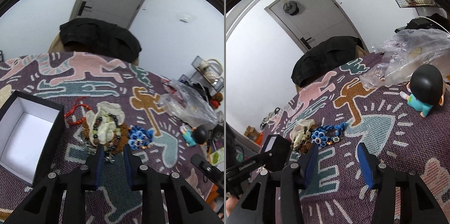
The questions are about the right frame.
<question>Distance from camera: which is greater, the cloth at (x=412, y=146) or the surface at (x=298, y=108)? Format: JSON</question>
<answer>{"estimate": "surface at (x=298, y=108)"}</answer>
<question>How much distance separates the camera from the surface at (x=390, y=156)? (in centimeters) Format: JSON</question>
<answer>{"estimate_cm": 14.2}</answer>
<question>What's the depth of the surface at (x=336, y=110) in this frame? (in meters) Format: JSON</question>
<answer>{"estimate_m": 0.298}</answer>
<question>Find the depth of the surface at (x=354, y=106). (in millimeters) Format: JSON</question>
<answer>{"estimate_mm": 266}</answer>
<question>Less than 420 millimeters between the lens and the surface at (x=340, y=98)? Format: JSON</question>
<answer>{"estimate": true}</answer>
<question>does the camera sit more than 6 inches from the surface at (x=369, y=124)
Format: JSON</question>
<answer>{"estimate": true}</answer>
